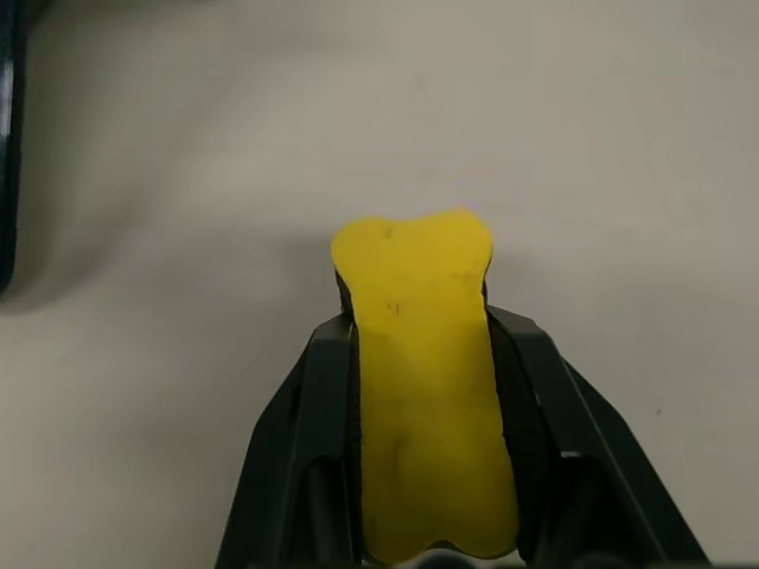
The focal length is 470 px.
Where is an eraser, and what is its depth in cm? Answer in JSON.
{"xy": [422, 392], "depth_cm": 8.0}
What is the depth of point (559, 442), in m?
0.06
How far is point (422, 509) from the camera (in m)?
0.07
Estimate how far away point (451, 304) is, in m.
0.09
